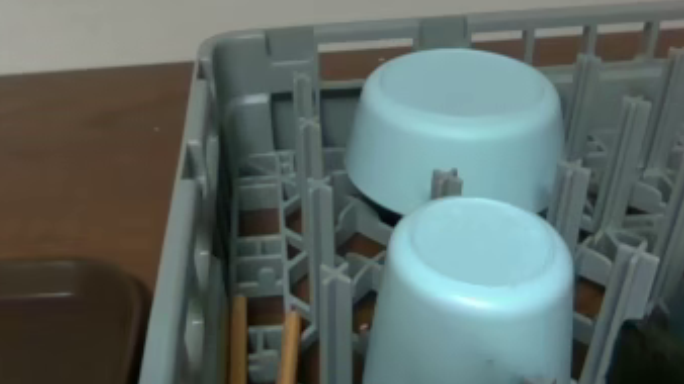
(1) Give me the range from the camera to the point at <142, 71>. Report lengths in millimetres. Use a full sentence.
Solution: The distance between the lens and the point at <142, 71> is 587 millimeters.
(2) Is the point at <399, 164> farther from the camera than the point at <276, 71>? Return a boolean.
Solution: False
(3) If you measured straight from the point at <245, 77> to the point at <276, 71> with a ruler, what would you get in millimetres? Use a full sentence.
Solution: A straight line from the point at <245, 77> to the point at <276, 71> would be 19 millimeters long.
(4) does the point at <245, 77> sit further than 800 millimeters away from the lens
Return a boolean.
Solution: False
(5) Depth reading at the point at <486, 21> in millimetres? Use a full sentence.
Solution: As far as I can tell, the point at <486, 21> is 404 millimeters from the camera.
